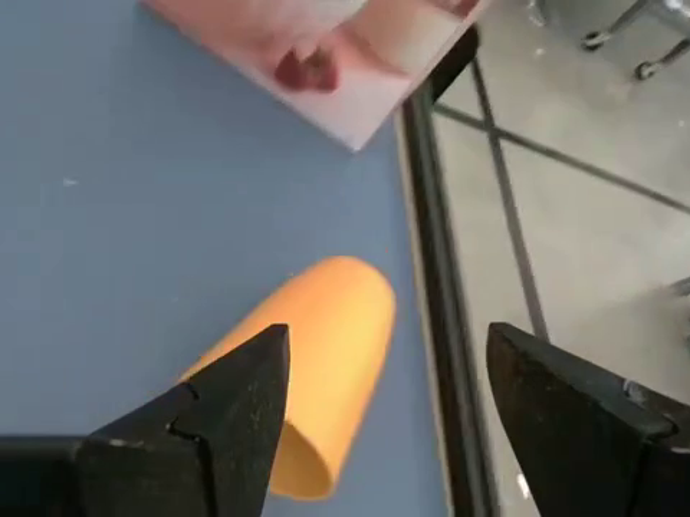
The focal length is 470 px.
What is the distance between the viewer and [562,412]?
0.246 ft

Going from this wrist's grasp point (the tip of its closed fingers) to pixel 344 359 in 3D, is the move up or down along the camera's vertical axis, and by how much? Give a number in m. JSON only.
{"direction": "down", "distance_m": 0.024}

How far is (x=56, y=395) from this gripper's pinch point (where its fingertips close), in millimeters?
167

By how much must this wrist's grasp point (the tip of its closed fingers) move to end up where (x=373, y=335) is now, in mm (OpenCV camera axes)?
(3, 17, 109)

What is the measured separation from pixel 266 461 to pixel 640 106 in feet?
12.040

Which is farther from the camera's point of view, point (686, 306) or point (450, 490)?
point (686, 306)

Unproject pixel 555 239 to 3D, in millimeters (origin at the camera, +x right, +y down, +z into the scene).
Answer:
(868, -80, 1918)

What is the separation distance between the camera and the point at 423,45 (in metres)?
0.275

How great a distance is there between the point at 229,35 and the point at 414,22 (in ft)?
0.416

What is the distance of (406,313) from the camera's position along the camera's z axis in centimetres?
30.8

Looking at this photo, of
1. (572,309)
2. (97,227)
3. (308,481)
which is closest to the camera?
(308,481)

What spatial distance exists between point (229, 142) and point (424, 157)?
0.500 ft

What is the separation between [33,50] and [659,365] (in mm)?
2226

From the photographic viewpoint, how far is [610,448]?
0.064m

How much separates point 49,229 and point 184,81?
13.8cm

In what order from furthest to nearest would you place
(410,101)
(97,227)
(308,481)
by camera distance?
(410,101) → (97,227) → (308,481)

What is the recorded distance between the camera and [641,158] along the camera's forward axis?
8.751 ft

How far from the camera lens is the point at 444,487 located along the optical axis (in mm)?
264

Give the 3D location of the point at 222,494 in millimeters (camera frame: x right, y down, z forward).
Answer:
(-17, 33, 64)

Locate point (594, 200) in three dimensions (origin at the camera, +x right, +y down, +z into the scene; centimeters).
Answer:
(118.5, -27.7, 220.7)

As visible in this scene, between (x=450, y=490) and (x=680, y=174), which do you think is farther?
(x=680, y=174)

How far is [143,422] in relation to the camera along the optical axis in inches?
2.39

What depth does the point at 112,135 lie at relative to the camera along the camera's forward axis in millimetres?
268

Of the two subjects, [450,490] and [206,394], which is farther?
[450,490]

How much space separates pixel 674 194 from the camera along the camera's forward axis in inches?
104.83

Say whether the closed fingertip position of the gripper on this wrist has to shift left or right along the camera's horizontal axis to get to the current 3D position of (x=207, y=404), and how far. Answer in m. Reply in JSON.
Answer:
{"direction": "left", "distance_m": 0.029}

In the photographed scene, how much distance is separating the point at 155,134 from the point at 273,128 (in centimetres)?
8.2
